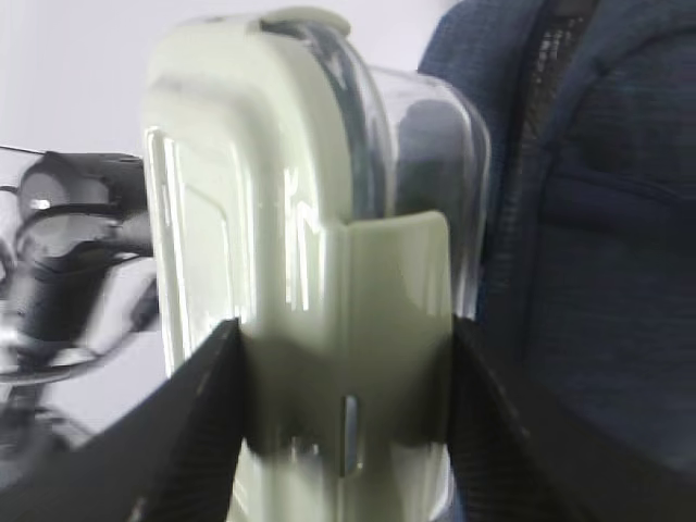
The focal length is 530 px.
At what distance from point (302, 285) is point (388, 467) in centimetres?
3.9

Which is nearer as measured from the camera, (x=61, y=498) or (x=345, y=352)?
(x=61, y=498)

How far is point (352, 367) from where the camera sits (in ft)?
0.299

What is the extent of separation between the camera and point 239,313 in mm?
109

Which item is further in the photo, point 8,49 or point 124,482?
point 8,49

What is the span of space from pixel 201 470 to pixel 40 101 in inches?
22.23

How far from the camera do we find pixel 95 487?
0.062 m

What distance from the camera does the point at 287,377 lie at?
0.099 metres

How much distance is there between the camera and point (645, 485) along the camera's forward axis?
62 millimetres

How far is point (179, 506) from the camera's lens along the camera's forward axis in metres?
0.072

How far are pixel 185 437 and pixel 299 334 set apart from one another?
0.027 m

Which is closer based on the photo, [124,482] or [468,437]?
[124,482]

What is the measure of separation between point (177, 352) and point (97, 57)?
0.477 metres

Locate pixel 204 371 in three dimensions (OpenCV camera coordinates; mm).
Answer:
(-25, 22, 92)

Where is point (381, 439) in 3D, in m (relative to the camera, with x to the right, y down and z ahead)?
(0.006, 0.036, 0.098)

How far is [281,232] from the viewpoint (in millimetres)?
95

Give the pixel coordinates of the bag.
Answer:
(587, 272)

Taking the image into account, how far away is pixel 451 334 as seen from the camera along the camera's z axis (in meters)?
0.108

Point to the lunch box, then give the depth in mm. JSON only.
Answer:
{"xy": [315, 250], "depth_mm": 89}
